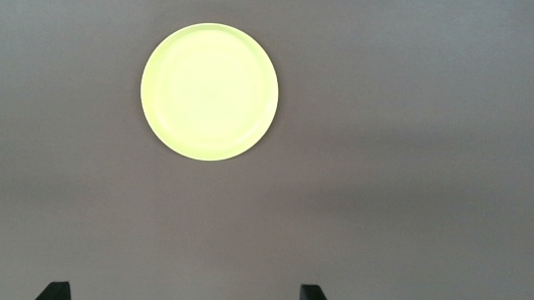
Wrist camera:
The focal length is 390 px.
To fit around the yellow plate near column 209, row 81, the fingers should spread 18 cm.
